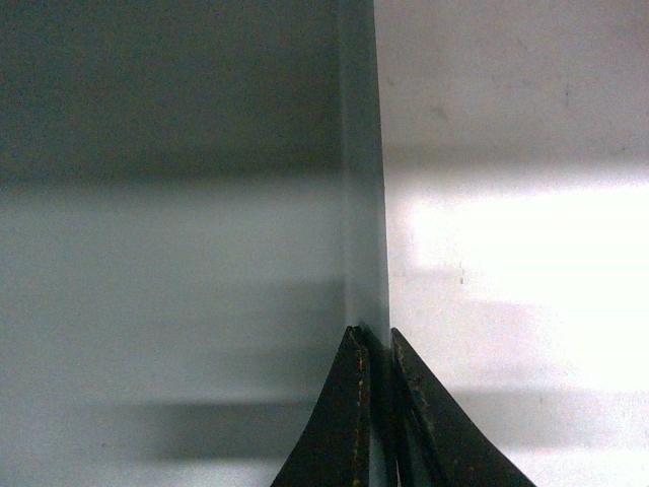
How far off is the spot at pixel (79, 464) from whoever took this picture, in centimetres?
10.2 centimetres

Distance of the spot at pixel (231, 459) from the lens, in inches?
4.0 inches

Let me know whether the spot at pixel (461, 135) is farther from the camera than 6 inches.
nope

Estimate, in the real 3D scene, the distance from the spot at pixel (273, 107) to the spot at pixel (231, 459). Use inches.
3.8 inches

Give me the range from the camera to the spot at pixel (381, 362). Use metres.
0.091 metres

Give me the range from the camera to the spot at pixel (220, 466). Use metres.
0.102 metres

